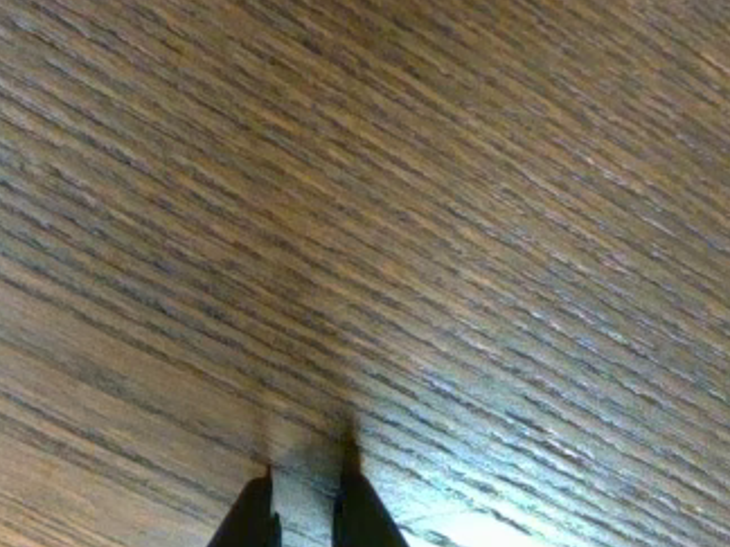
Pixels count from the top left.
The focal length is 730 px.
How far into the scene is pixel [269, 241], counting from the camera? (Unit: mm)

86 millimetres

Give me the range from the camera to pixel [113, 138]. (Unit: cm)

8.0 centimetres

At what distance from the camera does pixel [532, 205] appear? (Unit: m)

0.087 metres

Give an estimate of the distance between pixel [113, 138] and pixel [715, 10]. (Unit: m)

0.067 metres

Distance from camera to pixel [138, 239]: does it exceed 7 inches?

no

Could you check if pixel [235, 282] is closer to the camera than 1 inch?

no

